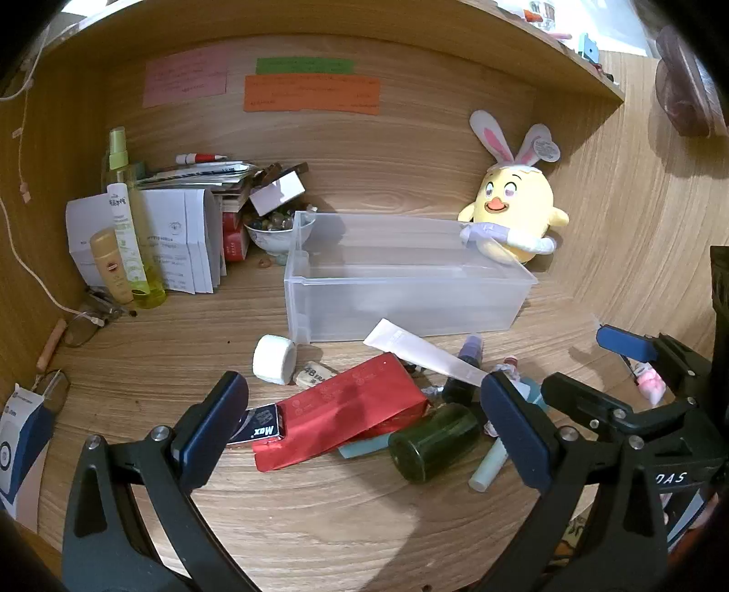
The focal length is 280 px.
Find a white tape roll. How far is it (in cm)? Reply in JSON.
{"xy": [274, 356], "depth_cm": 20.5}
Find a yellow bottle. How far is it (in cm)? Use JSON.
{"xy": [142, 274], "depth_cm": 25.1}
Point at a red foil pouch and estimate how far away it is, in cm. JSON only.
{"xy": [332, 412], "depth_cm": 18.2}
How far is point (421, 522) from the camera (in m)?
0.14
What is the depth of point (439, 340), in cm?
28.6
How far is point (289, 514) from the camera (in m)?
0.13
